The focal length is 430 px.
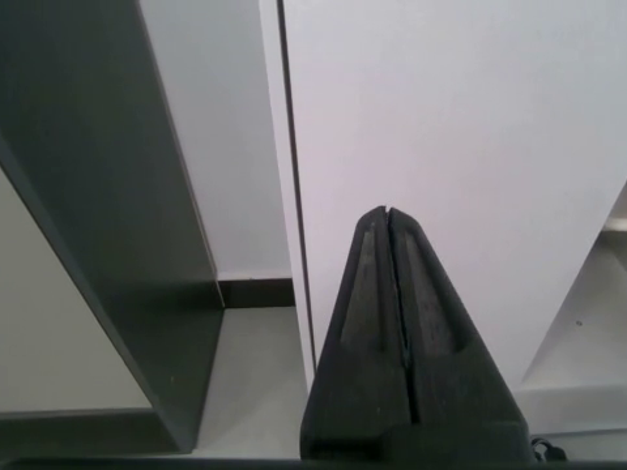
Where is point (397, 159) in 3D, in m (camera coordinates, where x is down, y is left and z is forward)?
(-0.051, -0.057, 0.284)

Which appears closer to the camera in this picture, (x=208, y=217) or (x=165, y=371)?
(x=165, y=371)

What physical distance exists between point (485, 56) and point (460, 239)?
142 millimetres

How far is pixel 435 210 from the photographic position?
31.1 cm

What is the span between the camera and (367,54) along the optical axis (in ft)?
0.786

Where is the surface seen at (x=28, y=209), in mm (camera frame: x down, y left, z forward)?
(-18, 202, 319)

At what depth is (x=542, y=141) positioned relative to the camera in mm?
271

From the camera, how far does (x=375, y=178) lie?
29.4 cm

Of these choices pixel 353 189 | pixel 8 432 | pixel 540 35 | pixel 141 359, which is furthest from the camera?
pixel 8 432

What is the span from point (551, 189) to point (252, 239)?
1.584 feet

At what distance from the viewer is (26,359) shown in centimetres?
44.0

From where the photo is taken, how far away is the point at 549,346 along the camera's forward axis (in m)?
0.527

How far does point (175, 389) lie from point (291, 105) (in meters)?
0.431

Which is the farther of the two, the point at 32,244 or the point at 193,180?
the point at 193,180

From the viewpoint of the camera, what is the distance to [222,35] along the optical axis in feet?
1.626

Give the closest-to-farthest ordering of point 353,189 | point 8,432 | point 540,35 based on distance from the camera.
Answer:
point 540,35 → point 353,189 → point 8,432

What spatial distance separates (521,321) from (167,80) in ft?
1.599

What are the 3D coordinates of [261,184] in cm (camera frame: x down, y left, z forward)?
(-7.3, 7.3, 62.6)

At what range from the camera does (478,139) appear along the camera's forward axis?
0.272m

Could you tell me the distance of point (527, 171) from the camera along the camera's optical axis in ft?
0.943

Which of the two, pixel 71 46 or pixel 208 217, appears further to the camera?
pixel 208 217

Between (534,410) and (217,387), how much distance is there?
1.541ft

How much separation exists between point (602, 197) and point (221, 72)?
1.413 feet
